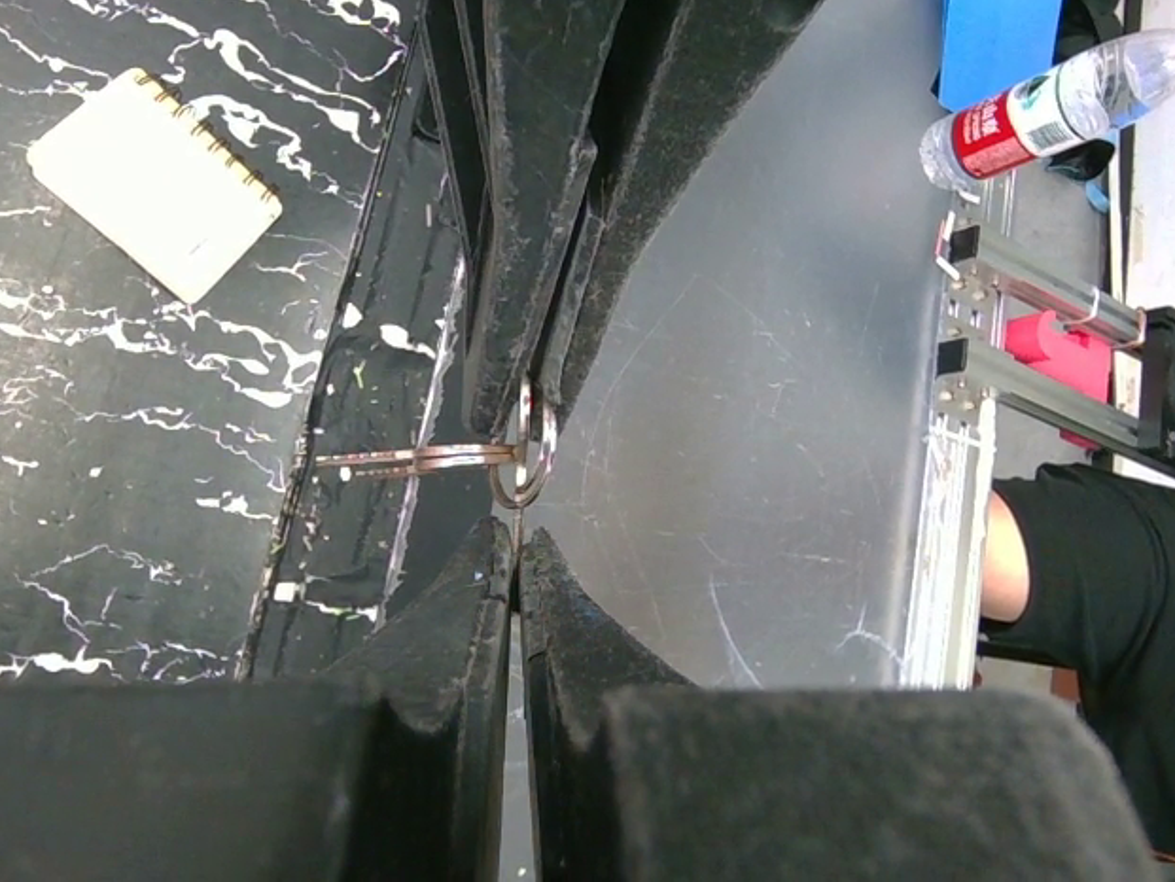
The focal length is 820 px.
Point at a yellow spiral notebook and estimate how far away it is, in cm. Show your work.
Pixel: (131, 161)
Edge pixels: (105, 234), (206, 127)
Apparent span = √((206 - 105)² + (234 - 127)²) = 147 px
Real span ≈ 8.1 cm
Distance = focal length × real span / apparent span = 820 × 8.1 / 147 = 45.2 cm
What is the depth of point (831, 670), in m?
0.633
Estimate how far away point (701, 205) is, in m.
0.616
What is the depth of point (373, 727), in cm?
3.6
